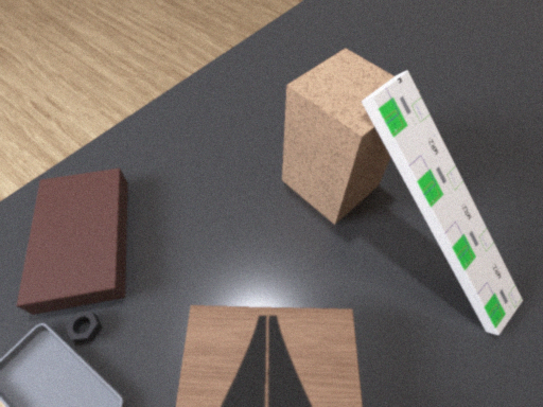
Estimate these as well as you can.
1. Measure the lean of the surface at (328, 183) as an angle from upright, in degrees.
0°
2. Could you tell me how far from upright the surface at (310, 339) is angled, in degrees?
90°
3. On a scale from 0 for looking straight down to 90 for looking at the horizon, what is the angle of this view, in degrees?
33°
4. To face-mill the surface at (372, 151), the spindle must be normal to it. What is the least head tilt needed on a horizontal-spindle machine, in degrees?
0°
